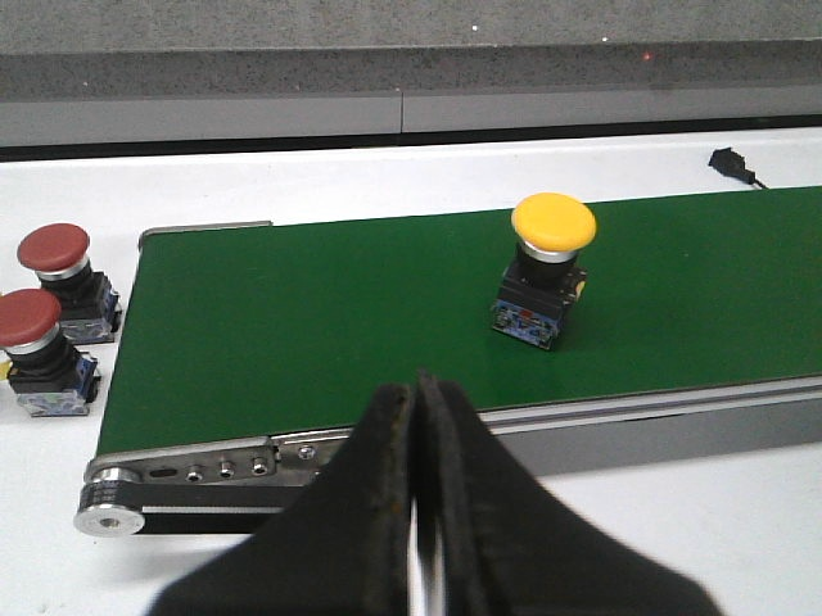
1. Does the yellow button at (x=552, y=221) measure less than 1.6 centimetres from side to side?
no
